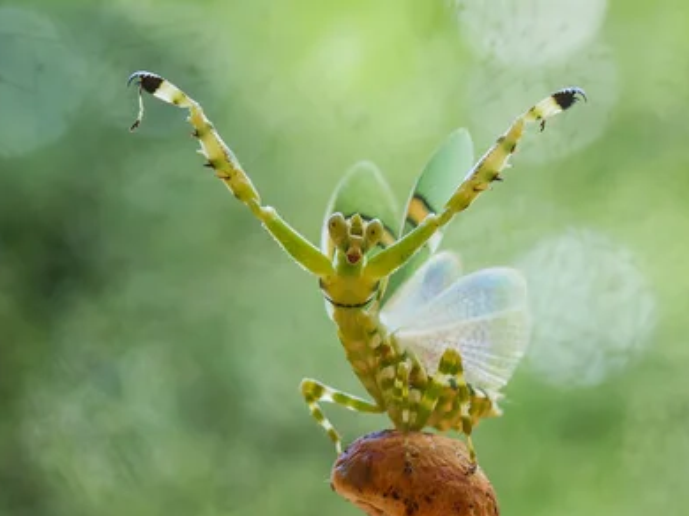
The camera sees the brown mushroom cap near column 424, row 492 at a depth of 5.3 inches.
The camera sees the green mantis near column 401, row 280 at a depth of 5.9 inches.
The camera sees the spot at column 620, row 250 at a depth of 7.6 inches.
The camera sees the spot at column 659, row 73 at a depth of 7.7 inches.
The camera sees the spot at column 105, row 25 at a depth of 7.8 inches.
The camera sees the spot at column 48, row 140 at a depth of 7.7 inches.
